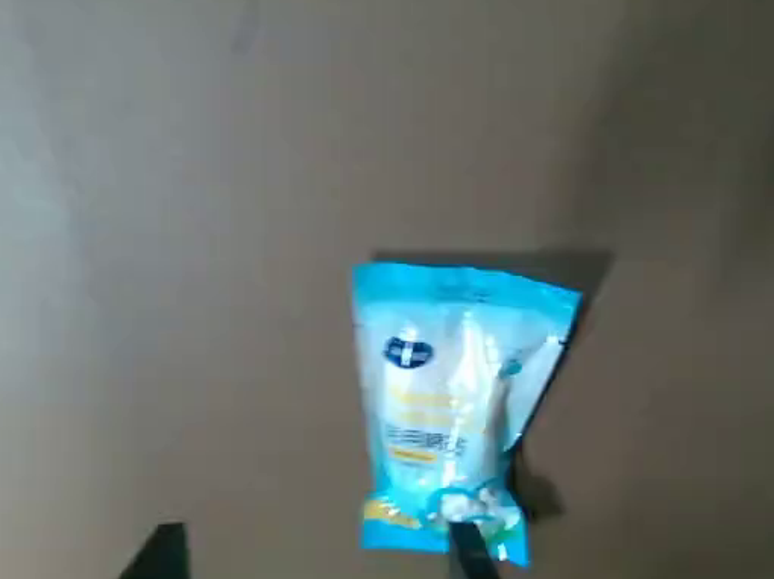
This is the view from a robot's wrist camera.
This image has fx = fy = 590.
**Question:** how far is the swab packet at (462, 344) in front of gripper along the direction its pointing
Measure in centimeters. A rough figure will do. Return JSON.
**Answer:** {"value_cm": 11}

**Question:** Give me the side offset to the swab packet at (462, 344), measured from the fingertips. Measure in centimeters. A rough figure will do. Return JSON. Positive means right.
**Answer:** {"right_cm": 6}

**Question:** Camera frame question: should the TCP go up or down to point at the swab packet at (462, 344)? Return JSON.
**Answer:** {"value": "up"}

